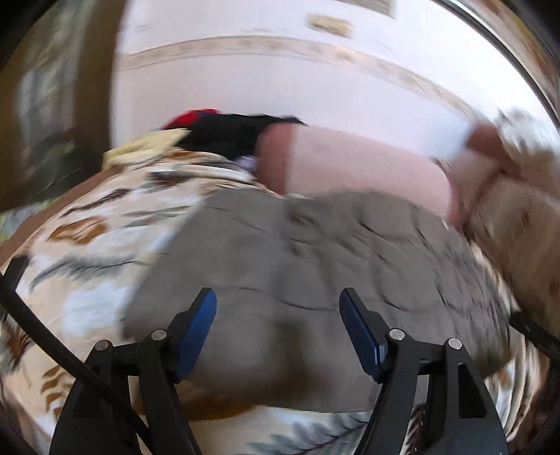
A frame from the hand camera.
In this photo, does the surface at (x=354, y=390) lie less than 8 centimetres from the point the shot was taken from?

No

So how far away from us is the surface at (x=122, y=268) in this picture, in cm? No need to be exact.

27 centimetres

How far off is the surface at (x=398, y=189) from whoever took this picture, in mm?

633 millimetres

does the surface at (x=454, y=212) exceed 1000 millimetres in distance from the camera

No

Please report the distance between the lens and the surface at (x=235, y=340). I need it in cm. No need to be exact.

15 centimetres

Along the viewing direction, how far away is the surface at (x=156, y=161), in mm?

639 millimetres

